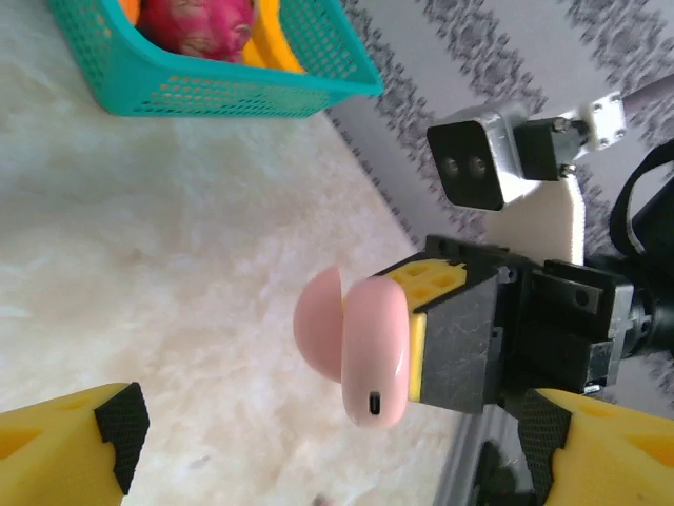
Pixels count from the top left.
Operator: Could you work out the 3D offset from the gripper's fingertips to the lid? Three numbers please, in cm, along the camera axes: x right, y up, z backward.
Robot: (-0.5, 1.2, -4.8)
